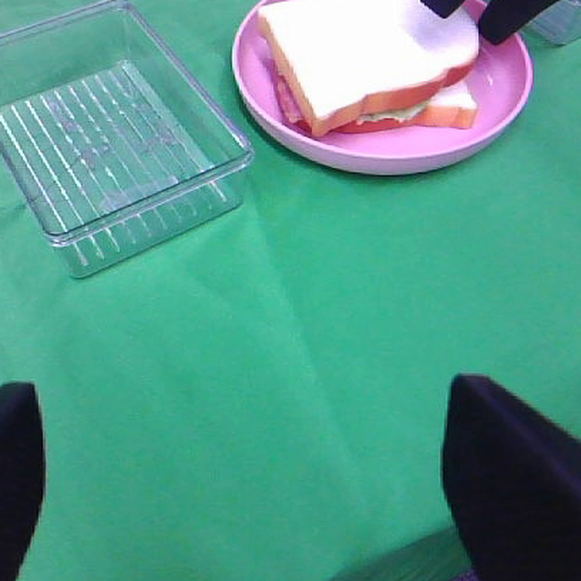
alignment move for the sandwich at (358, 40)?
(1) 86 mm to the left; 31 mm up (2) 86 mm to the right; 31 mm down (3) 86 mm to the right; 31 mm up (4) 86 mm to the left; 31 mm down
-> (3)
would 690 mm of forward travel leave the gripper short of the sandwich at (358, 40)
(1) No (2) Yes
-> (1)
